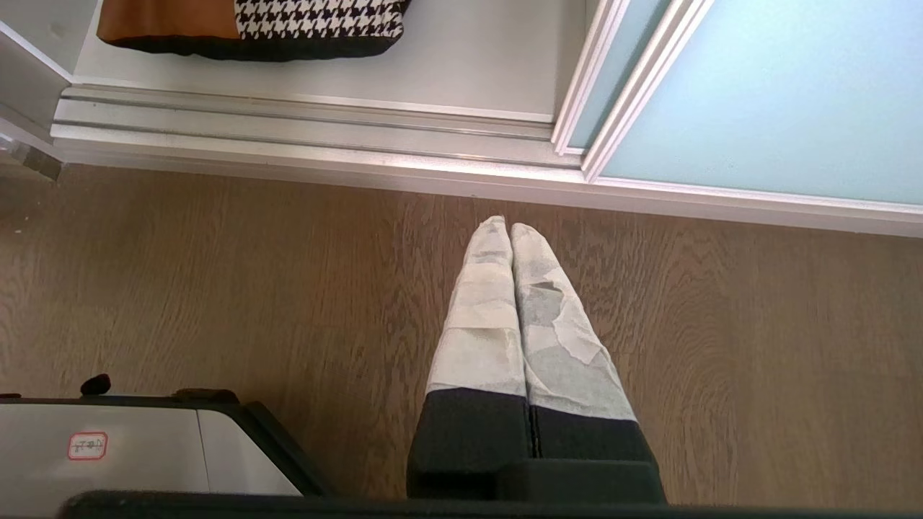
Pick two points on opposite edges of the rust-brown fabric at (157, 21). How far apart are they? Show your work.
Real size: about 17.4 cm
Edges: (99, 21), (235, 21)
Apparent size = 235 - 99 = 136 px
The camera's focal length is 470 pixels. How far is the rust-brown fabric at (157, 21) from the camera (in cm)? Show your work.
Distance from the camera = focal length * real size / apparent size = 470 * 17.4 / 136 = 60.1 cm
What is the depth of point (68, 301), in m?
0.677
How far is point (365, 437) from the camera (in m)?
0.638
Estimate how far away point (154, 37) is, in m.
0.623
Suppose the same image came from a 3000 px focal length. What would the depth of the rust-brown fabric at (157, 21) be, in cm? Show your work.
Distance from the camera = focal length * real size / apparent size = 3000 * 17.4 / 136 = 383.8 cm
